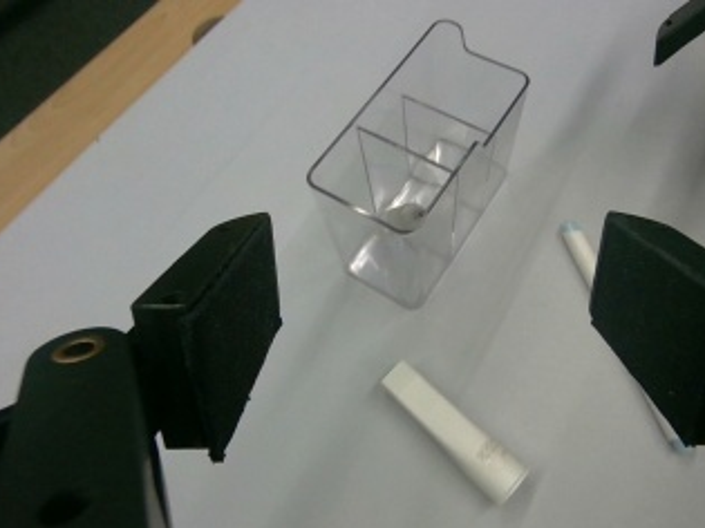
* **the white marker @ <493, 468> physical width:** 1.9 cm
* **the white marker @ <493, 468> longest dimension:** 8.7 cm
* **the white marker @ <493, 468> distance from viewpoint:** 24.8 cm
